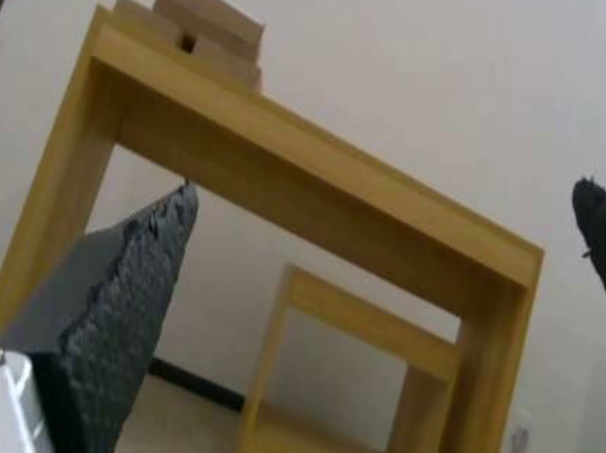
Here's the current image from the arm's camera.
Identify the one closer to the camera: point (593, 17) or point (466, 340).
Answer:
point (466, 340)
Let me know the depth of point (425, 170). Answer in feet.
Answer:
6.5 ft
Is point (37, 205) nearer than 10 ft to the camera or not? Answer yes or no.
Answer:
yes
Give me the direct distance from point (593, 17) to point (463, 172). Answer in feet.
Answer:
3.0 ft
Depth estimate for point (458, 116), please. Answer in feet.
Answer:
6.5 ft
